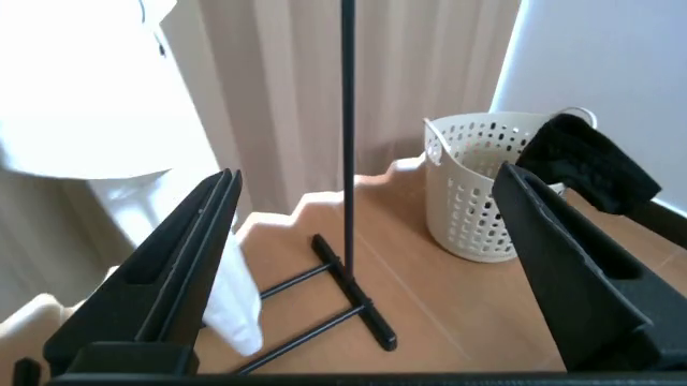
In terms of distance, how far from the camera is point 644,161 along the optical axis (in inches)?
42.44

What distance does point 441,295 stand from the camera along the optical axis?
0.946 meters

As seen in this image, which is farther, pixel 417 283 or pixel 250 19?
pixel 417 283

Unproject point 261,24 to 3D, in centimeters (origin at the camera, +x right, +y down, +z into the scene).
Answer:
(-18.0, -39.0, 81.6)

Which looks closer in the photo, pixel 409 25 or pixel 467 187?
pixel 467 187

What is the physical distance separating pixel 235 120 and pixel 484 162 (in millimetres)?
804

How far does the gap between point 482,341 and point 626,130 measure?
2.724ft

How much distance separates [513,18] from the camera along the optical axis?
4.154 feet

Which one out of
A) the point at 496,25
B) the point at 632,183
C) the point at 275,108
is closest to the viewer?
the point at 632,183

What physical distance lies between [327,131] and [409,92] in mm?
325

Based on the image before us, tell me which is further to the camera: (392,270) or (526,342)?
(392,270)

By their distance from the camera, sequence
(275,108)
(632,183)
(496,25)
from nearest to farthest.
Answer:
(632,183) → (275,108) → (496,25)

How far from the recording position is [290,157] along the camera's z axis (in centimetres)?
107.8

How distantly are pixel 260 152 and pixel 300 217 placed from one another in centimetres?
28.4

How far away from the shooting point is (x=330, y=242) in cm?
110.6

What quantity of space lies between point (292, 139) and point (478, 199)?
54.7 cm

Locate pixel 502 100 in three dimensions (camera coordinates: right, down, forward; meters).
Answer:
(0.680, -0.380, 1.451)

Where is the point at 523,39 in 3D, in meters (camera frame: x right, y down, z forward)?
(0.684, -0.566, 1.293)

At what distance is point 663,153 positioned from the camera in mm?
1029

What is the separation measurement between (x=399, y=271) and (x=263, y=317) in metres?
0.396

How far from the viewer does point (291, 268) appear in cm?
102.7

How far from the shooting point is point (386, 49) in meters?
1.044

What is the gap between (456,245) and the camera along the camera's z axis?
100.9cm
